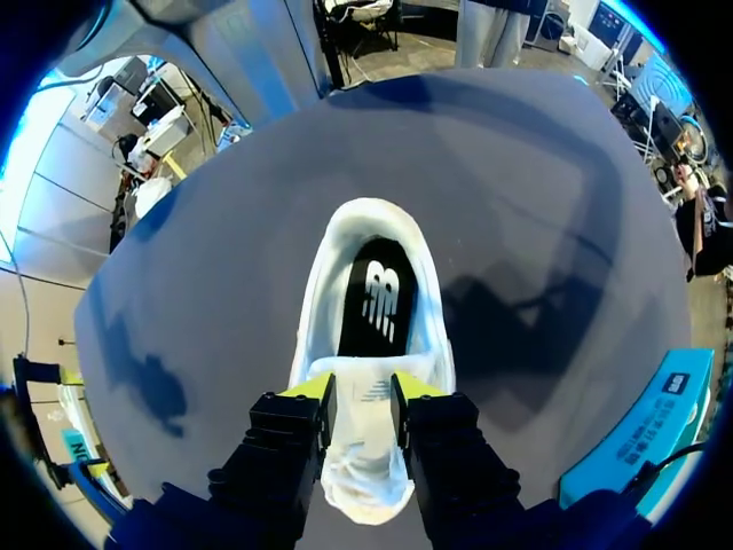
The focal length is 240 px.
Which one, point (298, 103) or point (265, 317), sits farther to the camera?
point (298, 103)

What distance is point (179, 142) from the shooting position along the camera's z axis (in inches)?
54.35

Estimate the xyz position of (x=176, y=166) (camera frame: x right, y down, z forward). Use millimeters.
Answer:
(-1478, -896, 1317)

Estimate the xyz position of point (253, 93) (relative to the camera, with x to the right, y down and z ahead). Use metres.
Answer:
(-0.281, -0.473, 0.426)

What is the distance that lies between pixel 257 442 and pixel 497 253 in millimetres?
253

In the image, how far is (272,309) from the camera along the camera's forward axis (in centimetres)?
24.2

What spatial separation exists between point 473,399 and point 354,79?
5.934ft

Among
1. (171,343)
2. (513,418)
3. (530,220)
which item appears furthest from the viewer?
(171,343)

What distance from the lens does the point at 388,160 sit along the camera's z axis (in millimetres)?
255

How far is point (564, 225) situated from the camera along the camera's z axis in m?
0.220

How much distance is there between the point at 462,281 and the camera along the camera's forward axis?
22.6cm

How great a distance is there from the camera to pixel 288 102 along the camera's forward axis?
501mm

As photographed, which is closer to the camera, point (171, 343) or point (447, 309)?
point (447, 309)

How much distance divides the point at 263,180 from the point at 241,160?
0.214ft

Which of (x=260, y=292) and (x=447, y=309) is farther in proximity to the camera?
(x=260, y=292)

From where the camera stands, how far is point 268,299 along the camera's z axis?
24.4 cm

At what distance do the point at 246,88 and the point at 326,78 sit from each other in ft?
1.019

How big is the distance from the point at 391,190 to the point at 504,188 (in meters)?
0.136

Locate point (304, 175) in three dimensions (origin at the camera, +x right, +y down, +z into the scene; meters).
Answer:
(-0.072, -0.125, 0.264)

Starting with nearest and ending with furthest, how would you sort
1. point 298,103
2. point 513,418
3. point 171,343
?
1. point 513,418
2. point 171,343
3. point 298,103

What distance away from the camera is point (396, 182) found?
9.81 inches

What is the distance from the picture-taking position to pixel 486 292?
221 mm

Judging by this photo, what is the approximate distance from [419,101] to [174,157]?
2.127 metres
